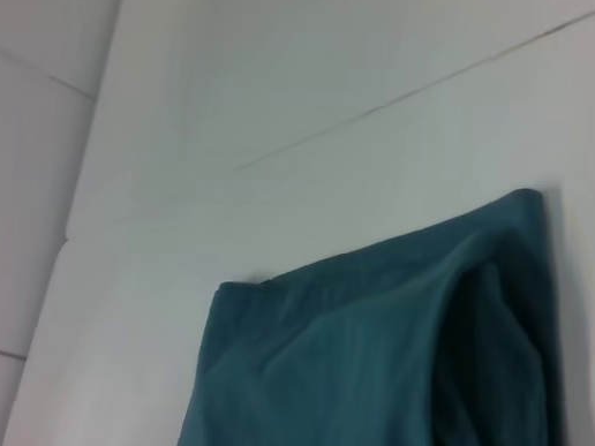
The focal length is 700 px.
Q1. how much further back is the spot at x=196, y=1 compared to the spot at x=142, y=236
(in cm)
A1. 12.3 cm

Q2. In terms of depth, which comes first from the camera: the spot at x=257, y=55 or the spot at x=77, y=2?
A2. The spot at x=257, y=55

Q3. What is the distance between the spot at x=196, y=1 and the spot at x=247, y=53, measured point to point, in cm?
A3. 20.7 cm

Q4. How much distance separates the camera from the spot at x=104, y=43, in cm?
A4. 109.6 cm

